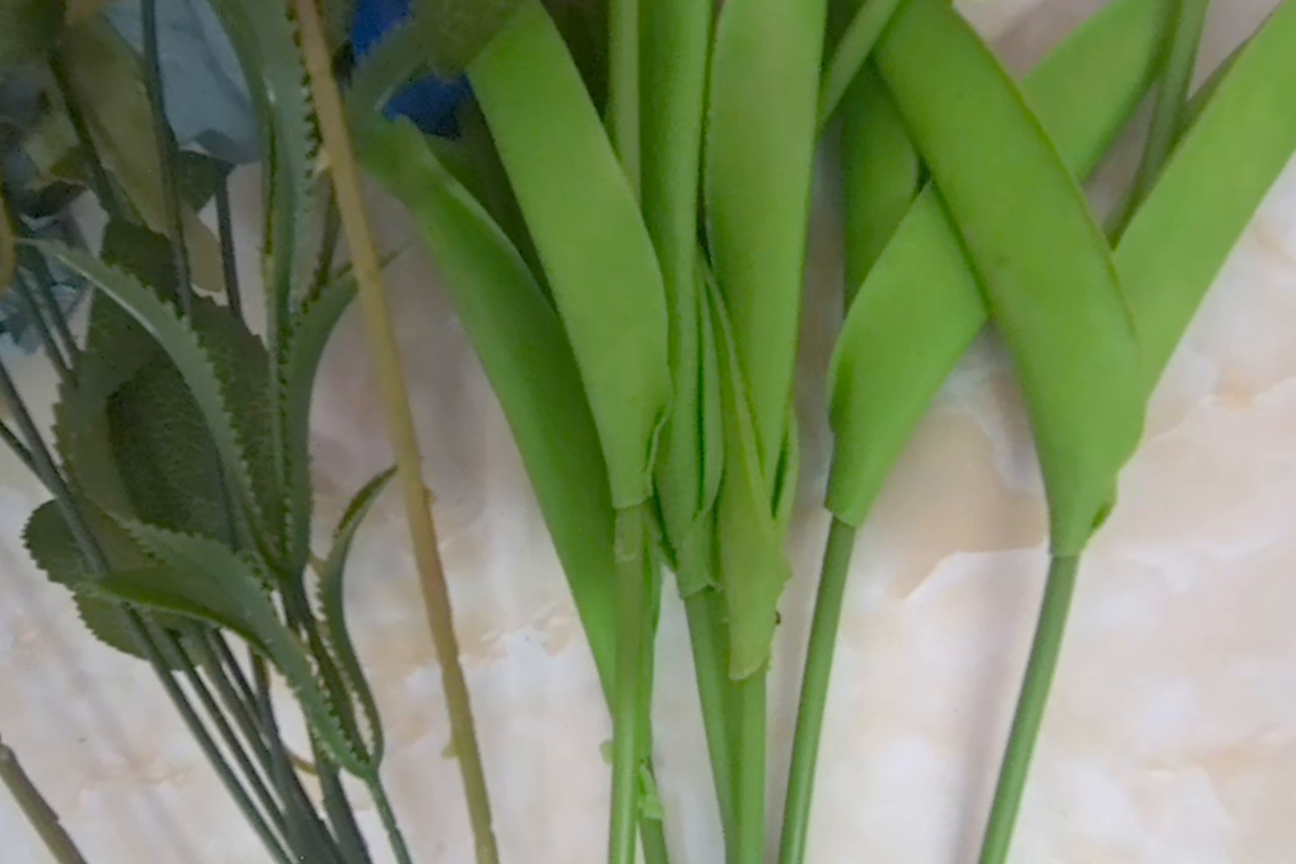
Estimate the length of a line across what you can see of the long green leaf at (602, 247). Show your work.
Physical span ≈ 1.7 cm
Opposite edges: (543, 267), (648, 232)
Apparent span = √((648 - 543)² + (267 - 232)²) = 111 px
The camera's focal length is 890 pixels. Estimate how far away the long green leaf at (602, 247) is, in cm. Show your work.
Depth = focal length × physical span / apparent span = 890 × 1.7 / 111 = 13.6 cm
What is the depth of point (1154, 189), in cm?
13.4
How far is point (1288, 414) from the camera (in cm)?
15.2
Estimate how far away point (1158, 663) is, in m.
0.158
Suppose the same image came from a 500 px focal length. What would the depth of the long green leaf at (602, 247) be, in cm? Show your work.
Depth = focal length × physical span / apparent span = 500 × 1.7 / 111 = 7.7 cm
